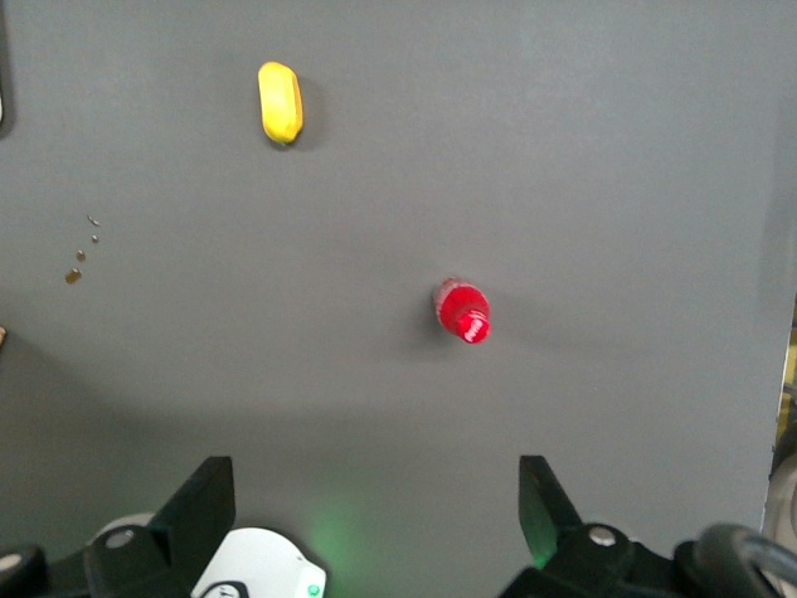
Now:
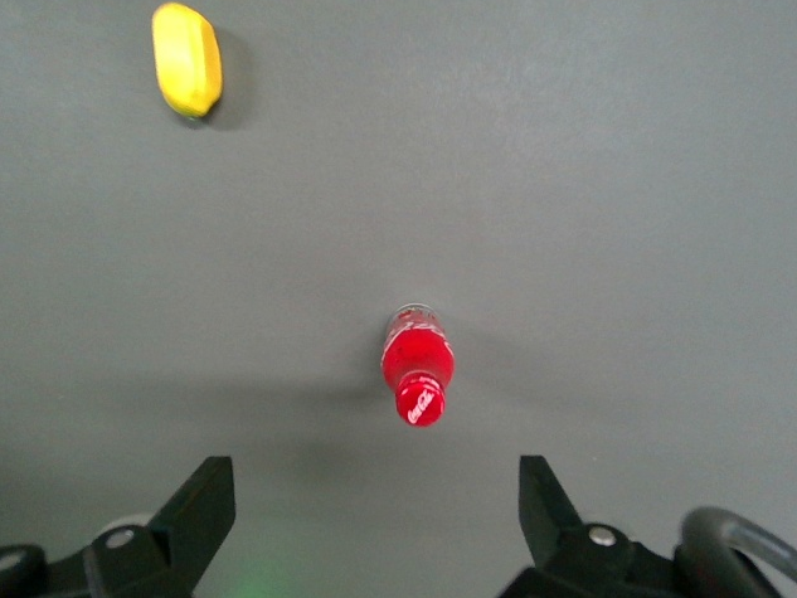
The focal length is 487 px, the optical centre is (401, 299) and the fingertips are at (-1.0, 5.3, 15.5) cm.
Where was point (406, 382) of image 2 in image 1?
[461, 315]
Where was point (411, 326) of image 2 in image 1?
[456, 285]
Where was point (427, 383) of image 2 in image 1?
[477, 314]
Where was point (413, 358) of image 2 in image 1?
[464, 301]
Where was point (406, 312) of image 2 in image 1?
[448, 280]
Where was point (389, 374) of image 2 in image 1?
[445, 315]
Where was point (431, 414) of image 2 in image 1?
[481, 334]
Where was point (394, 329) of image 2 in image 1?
[443, 288]
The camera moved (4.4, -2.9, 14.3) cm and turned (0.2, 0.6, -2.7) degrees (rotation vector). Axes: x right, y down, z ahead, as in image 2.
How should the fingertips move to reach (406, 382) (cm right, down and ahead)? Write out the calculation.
Same point in image 1: (461, 315)
Lens distortion: small
Corrected for the turn = (461, 315) rotated by (-0.2, -0.6, 2.7) degrees = (455, 319)
Disparity in y = 319 − 382 = -63 px
Pixels from centre = 319 − 299 = 20 px
Depth = (focal length × move down − pixels from centre × move ahead) ÷ disparity = (487 × (-2.9) − 20 × 14.3) ÷ (-63) = (-1412.3 − 286) ÷ (-63) = -1698.3 ÷ (-63) = 27.0 cm
Right of the camera = (x − centre x) × depth ÷ focal length = (406 − 401) × 27.0 ÷ 487 = 0.3 cm
Down from the camera = (y − centre y) × depth ÷ focal length = (382 − 299) × 27.0 ÷ 487 = 4.6 cm
From the fingertips = (right, down, depth) − fingertips = (0.3, 4.6, 27.0) − (-1.0, 5.3, 15.5) = (1.3, -0.7, 11.5) cm
Would closing now pinch that exact spot? no
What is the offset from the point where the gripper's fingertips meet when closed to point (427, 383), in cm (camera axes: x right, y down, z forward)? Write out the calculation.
Same point in image 1: (477, 314)
Lens distortion: small
Corrected for the turn = (477, 314) rotated by (-0.2, -0.6, 2.7) degrees = (471, 319)
Disparity in y = 319 − 383 = -64 px
Pixels from centre = 319 − 299 = 20 px
Depth = (focal length × move down − pixels from centre × move ahead) ÷ disparity = (487 × (-2.9) − 20 × 14.3) ÷ (-64) = (-1412.3 − 286) ÷ (-64) = -1698.3 ÷ (-64) = 26.5 cm
Right of the camera = (x − centre x) × depth ÷ focal length = (427 − 401) × 26.5 ÷ 487 = 1.4 cm
Down from the camera = (y − centre y) × depth ÷ focal length = (383 − 299) × 26.5 ÷ 487 = 4.6 cm
From the fingertips = (right, down, depth) − fingertips = (1.4, 4.6, 26.5) − (-1.0, 5.3, 15.5) = (2.4, -0.7, 11.0) cm
Would closing now pinch that exact spot? no
